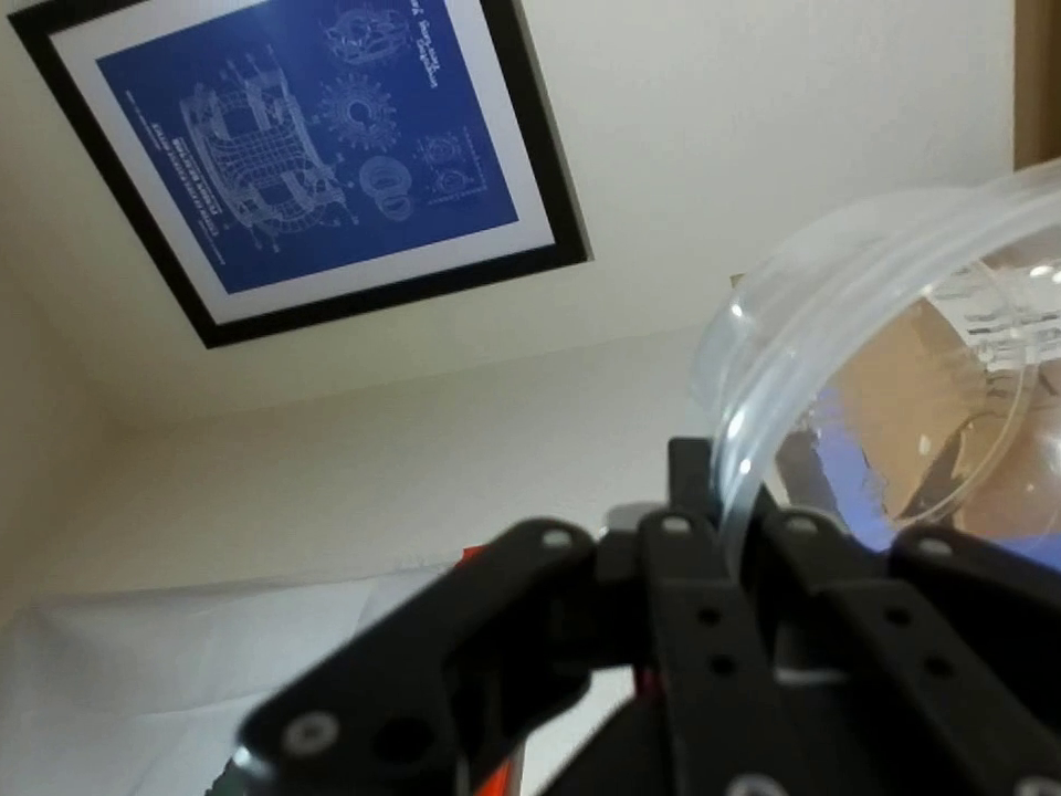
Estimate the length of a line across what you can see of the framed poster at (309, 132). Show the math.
Actual span ≈ 75.4 cm
Opposite edges: (107, 179), (535, 80)
Span in pixels = √((535 − 107)² + (179 − 80)²) = 439 px
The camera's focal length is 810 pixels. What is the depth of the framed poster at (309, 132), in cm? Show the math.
Depth = focal length × actual span / span in pixels = 810 × 75.4 / 439 = 139.1 cm
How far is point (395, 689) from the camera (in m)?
0.09
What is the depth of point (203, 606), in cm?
113.3
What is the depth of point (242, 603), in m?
1.12
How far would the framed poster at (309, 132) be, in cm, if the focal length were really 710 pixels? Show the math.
Depth = focal length × actual span / span in pixels = 710 × 75.4 / 439 = 121.9 cm
